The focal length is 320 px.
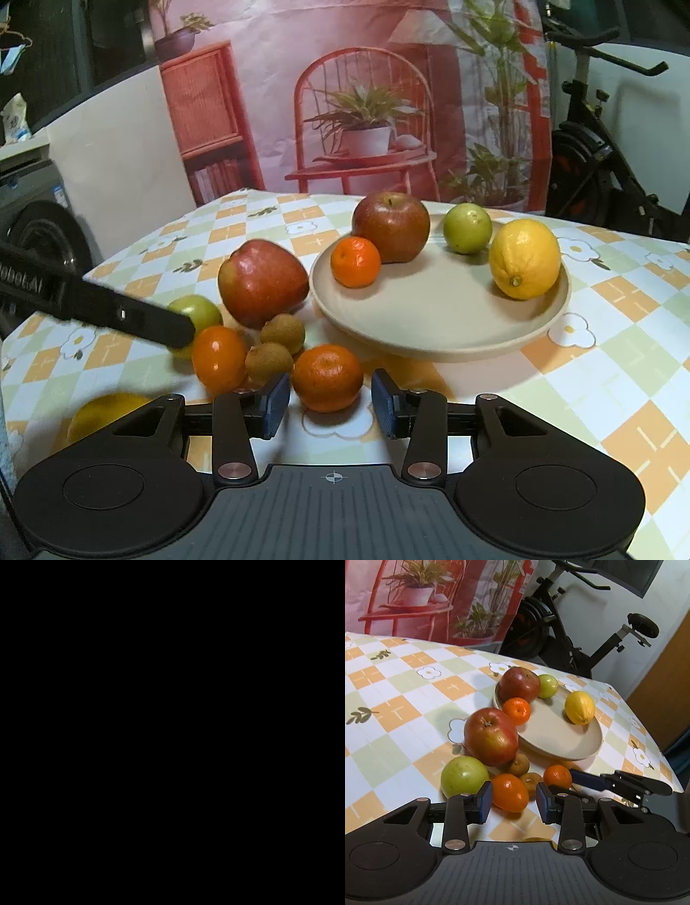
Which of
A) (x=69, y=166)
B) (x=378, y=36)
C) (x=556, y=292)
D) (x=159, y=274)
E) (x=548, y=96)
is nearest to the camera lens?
(x=556, y=292)

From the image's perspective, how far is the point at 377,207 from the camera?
25.2cm

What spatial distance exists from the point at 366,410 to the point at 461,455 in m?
0.056

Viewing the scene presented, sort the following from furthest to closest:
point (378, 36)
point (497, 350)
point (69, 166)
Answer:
point (69, 166) > point (378, 36) > point (497, 350)

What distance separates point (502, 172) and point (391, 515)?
1.166 metres

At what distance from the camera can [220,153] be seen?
782 mm

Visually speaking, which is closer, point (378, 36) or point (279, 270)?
point (279, 270)

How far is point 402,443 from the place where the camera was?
0.142 m

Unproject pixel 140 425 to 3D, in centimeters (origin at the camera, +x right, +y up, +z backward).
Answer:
(-5.1, -3.3, -7.1)

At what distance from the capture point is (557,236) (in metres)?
0.286

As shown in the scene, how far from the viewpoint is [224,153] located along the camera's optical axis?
2.571ft

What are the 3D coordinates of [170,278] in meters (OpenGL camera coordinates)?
(-0.188, 0.028, -0.346)

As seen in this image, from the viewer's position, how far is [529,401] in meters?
0.142

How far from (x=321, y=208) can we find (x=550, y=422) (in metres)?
0.397

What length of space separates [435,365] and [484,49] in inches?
41.78

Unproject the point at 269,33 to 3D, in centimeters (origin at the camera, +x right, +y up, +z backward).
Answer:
(-16.2, 70.8, -61.7)

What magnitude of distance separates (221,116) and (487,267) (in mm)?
795

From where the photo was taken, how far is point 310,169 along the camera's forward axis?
86.2 centimetres

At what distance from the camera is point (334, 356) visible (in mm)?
140

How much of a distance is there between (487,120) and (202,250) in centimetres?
95.4

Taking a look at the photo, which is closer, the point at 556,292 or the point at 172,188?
the point at 556,292

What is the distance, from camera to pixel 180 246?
1.403 feet

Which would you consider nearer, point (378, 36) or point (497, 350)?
point (497, 350)
